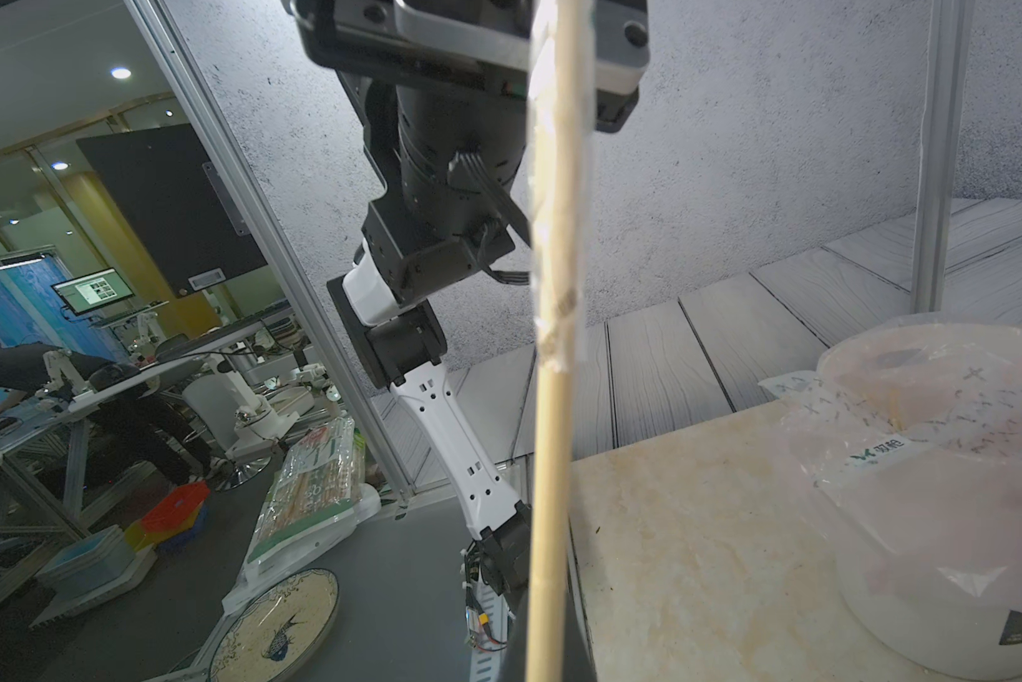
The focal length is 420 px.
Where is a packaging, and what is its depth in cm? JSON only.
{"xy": [964, 448], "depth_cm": 27.9}
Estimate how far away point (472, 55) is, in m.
0.121
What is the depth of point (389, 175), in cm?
24.2
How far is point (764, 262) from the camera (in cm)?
70.0
